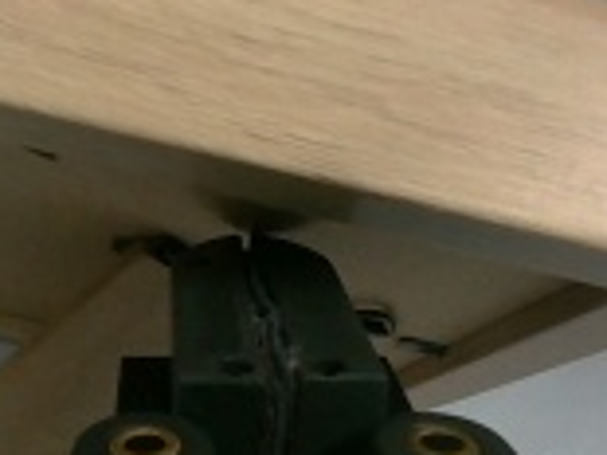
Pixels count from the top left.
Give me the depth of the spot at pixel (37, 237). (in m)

0.119

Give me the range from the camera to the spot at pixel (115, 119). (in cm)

8.1

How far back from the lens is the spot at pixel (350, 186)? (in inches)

3.4

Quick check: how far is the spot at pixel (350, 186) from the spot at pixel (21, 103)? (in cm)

3.3

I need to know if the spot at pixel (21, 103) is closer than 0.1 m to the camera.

yes

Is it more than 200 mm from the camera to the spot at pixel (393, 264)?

no

